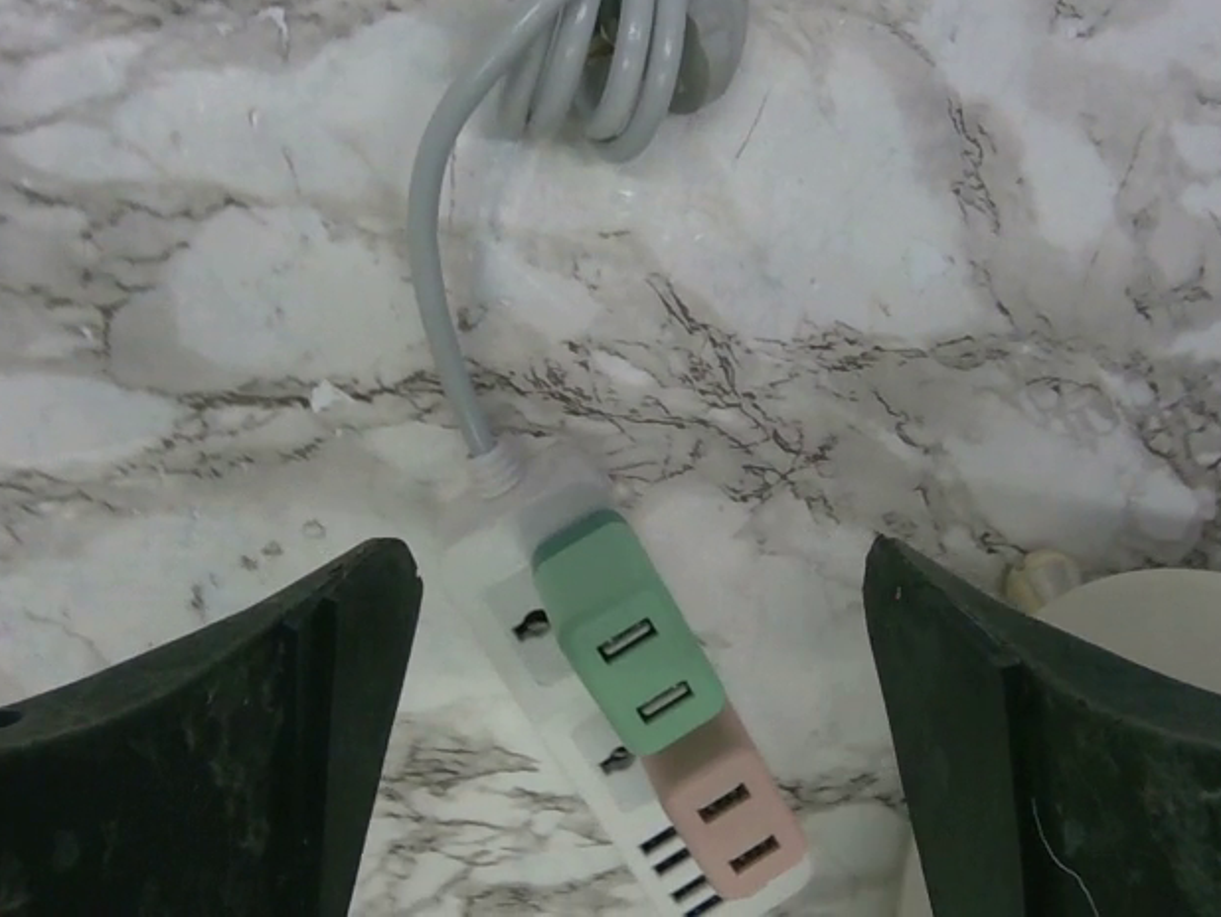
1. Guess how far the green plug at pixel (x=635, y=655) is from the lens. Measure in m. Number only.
0.183
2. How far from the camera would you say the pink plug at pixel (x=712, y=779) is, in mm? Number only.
196
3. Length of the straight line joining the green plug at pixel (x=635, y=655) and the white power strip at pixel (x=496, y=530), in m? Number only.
0.059
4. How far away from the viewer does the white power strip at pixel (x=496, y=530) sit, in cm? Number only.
22.4
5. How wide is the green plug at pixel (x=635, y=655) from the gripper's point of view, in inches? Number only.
1.0
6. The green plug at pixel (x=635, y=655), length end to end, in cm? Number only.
5.5
